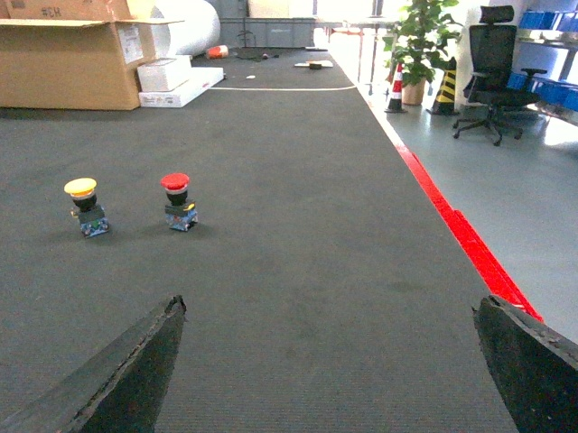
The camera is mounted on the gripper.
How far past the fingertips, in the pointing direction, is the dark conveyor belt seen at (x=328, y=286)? Around 26.4 cm forward.
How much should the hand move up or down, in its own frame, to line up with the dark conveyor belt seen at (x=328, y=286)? The TCP, moving up or down in the gripper frame to center on the dark conveyor belt seen at (x=328, y=286), needs to go 21.4 cm down.
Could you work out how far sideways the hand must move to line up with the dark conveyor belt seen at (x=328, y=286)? 2.6 cm right to line up with the dark conveyor belt seen at (x=328, y=286).
